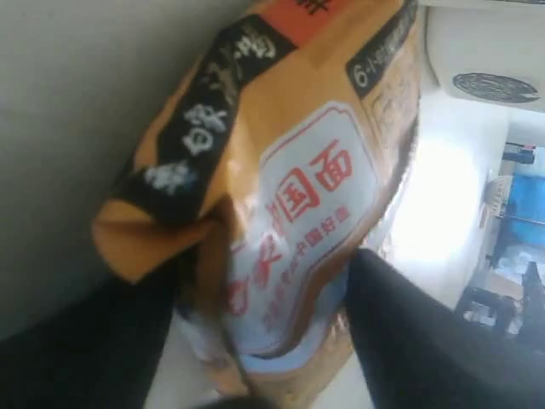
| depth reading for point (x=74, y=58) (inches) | 3.8 |
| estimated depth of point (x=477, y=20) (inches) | 11.6 |
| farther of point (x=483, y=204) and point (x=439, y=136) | point (x=483, y=204) |
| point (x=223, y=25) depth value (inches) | 5.3 |
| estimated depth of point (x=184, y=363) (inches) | 5.6 |
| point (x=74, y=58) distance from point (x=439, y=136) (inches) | 16.6 |
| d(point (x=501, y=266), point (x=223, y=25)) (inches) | 247.0 |
